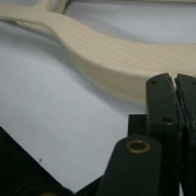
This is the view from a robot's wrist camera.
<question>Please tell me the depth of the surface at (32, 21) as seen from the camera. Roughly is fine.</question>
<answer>0.17 metres</answer>
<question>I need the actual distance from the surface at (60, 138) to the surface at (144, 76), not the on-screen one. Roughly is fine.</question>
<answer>0.07 metres</answer>
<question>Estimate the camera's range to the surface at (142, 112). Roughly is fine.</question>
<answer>0.14 metres</answer>
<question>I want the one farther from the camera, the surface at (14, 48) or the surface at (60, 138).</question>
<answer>the surface at (14, 48)</answer>
